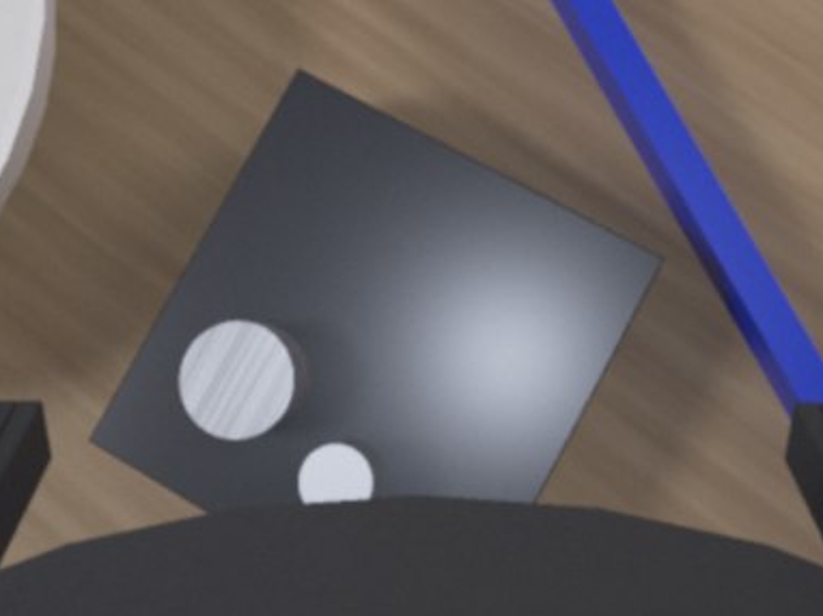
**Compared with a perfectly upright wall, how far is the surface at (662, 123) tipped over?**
roughly 90 deg

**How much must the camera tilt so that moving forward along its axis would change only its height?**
roughly 8 deg

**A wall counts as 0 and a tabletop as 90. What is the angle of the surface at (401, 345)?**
roughly 90 deg

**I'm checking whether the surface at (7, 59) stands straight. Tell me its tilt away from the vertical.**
roughly 52 deg

